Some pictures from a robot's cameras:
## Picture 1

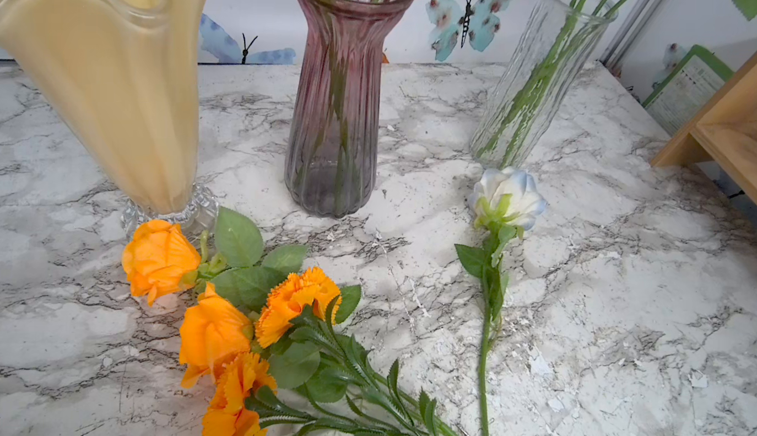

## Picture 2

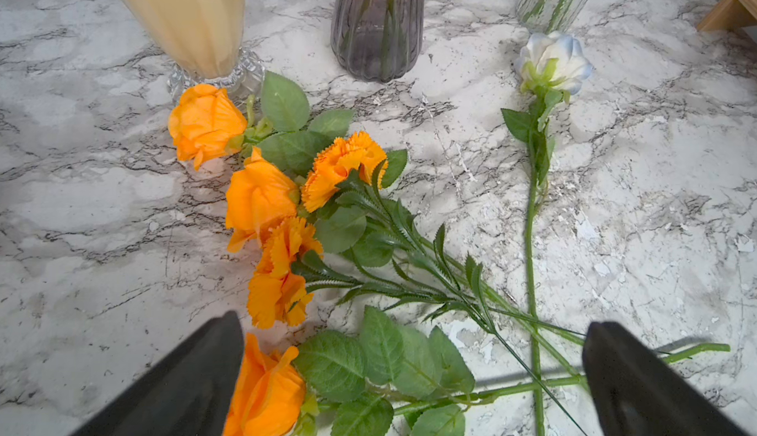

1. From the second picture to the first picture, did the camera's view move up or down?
Up.
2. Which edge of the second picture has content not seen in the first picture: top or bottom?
Bottom.
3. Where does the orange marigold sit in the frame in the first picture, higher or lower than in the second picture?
Lower.
